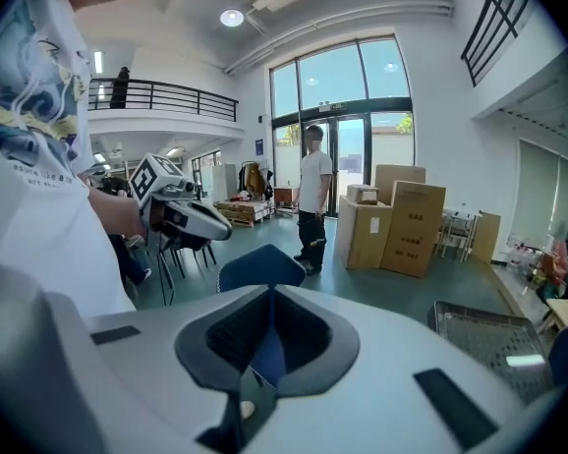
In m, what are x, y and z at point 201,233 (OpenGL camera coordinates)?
(-0.120, -0.011, -0.200)

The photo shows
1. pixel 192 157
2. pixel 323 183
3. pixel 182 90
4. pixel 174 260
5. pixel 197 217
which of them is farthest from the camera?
pixel 192 157

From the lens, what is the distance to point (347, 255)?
5.863ft

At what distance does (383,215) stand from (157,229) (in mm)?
1925

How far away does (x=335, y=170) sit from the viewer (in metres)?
3.412

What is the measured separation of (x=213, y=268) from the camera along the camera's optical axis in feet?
5.995

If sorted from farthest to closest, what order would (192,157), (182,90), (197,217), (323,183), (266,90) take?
1. (192,157)
2. (266,90)
3. (182,90)
4. (323,183)
5. (197,217)

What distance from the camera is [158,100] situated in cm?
216.4

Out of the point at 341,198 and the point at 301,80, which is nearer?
the point at 341,198

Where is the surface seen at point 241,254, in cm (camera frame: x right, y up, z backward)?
(-65.5, -42.3, -221.7)

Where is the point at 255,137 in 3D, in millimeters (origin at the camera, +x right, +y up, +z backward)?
(-845, 2774, -4045)

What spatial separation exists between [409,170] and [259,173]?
355.9cm

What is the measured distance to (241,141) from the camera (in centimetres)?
439.9

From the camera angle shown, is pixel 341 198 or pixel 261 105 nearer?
pixel 341 198

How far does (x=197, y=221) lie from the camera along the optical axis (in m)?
0.195

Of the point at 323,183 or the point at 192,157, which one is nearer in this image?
the point at 323,183

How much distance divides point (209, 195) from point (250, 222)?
3.943m

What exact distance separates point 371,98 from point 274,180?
11.154ft

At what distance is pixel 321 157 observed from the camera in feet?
4.764

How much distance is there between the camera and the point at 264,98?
135.91 inches

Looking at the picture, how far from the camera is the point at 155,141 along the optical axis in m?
3.142

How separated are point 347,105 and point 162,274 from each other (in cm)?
475.0

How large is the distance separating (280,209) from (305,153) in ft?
5.676
